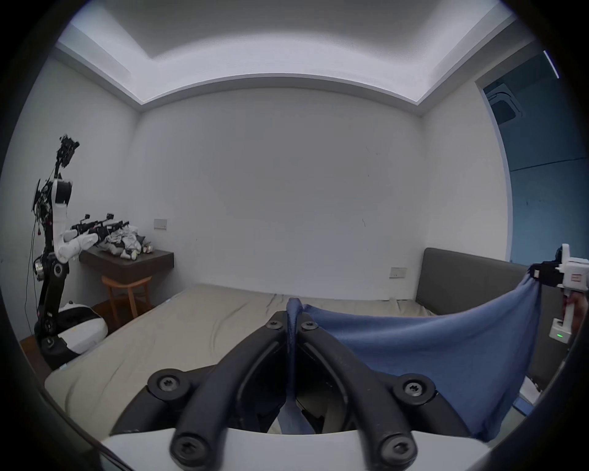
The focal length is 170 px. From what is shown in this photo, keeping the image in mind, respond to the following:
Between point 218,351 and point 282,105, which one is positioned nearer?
point 218,351

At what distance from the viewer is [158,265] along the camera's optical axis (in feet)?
3.72

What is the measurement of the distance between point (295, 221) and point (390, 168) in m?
0.94

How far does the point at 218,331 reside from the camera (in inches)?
30.26

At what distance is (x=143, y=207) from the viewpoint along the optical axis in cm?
131.6

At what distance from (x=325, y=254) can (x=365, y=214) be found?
459 mm

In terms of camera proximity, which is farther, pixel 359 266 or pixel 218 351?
pixel 359 266

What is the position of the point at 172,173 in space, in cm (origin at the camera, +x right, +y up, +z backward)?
(-113.6, 58.5, -129.4)

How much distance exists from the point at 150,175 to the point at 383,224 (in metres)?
2.25

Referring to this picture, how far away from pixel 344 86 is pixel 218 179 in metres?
1.39

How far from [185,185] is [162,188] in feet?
0.95

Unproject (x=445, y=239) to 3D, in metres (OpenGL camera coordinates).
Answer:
(1.239, -0.022, -1.083)

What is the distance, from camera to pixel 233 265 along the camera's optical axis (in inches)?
52.93

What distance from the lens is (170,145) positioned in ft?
4.18

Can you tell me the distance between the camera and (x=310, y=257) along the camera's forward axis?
1.34 meters

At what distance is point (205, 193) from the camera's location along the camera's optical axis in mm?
1308

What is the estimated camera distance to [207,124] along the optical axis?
1265mm

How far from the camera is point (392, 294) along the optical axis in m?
1.36

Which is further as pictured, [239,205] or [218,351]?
[239,205]

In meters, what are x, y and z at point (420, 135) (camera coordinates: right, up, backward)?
(1.254, 1.004, -1.256)

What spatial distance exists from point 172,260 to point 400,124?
8.193ft
